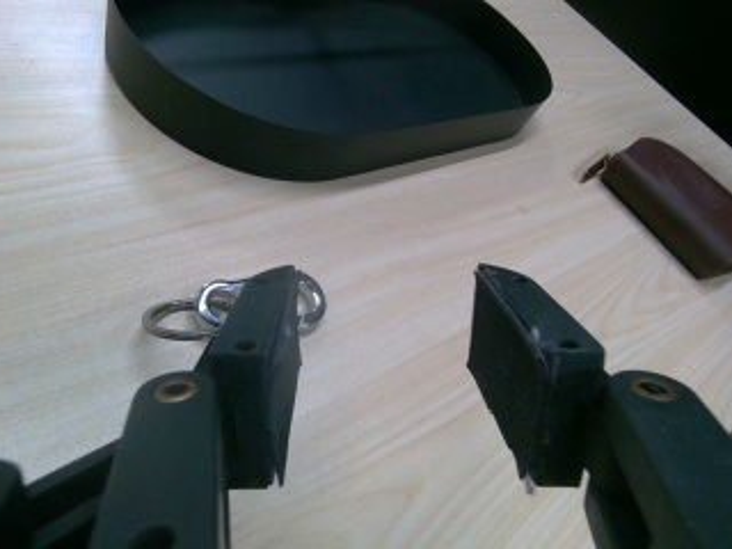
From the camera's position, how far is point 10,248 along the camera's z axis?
0.490 ft

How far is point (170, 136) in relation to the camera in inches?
8.00

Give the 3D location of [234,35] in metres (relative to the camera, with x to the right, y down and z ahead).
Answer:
(-0.072, -0.130, 0.265)

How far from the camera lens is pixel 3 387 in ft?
0.42

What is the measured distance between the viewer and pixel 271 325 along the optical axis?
0.267 ft

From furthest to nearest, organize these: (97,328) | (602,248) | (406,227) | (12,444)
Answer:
(602,248)
(406,227)
(97,328)
(12,444)

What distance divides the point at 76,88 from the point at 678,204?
34.5 cm

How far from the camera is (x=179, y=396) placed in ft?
0.22

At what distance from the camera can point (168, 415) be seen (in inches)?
2.52

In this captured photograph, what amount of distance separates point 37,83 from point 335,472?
7.41 inches

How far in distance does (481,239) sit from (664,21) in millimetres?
485

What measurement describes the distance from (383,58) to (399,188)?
11.8 centimetres

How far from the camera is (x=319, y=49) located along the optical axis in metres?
0.29

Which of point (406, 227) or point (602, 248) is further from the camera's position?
point (602, 248)

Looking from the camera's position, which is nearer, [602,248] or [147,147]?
[147,147]

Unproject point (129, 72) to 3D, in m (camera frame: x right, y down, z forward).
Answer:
(-0.097, -0.083, 0.197)

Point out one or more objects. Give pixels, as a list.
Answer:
- keyring (197,312)

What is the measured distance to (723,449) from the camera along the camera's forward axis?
2.27 inches
